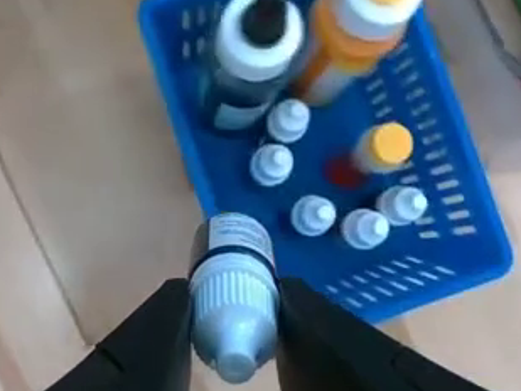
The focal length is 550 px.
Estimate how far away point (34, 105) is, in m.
0.271
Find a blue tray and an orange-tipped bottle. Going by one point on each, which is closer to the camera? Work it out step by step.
Blue tray: pixel (447, 253), depth: about 24.3 cm
Orange-tipped bottle: pixel (368, 4), depth: about 18.2 cm
Comparison: 18.2 < 24.3
Closer: orange-tipped bottle
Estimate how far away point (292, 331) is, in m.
0.088
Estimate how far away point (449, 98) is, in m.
0.223
